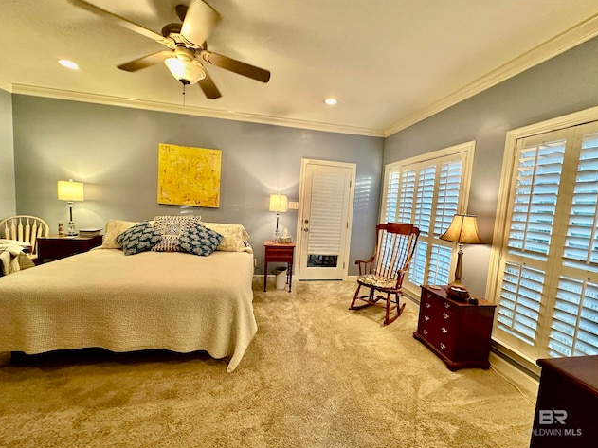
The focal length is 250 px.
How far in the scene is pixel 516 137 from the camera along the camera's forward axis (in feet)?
6.58

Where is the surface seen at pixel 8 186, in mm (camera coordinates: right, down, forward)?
(-3714, -482, 3162)

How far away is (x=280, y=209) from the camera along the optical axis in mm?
3521

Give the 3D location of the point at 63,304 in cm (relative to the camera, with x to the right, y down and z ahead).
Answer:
(-154, 53, 162)

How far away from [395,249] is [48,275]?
128 inches

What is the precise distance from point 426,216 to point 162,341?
9.69ft

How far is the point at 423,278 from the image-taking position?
2998 mm

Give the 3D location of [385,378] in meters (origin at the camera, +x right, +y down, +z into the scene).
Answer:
(0.63, 1.13, 1.80)

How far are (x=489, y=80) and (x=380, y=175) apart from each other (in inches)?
77.6

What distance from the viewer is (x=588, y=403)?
81 cm

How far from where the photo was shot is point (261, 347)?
6.89 ft

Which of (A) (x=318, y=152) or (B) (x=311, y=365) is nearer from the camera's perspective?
(B) (x=311, y=365)

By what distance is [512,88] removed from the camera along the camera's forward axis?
2068 millimetres

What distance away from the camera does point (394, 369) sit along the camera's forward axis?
1.90 metres

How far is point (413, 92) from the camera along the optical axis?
2.66 metres

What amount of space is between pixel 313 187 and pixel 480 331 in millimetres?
2710

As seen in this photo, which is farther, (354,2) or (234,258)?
(234,258)

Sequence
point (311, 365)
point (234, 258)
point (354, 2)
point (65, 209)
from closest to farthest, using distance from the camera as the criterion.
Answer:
point (354, 2) → point (311, 365) → point (234, 258) → point (65, 209)

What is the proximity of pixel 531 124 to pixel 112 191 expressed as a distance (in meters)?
4.68

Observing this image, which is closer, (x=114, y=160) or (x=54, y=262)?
(x=54, y=262)

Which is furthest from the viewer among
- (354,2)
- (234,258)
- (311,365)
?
(234,258)

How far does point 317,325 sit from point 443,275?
58.3 inches

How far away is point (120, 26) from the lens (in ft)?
6.31
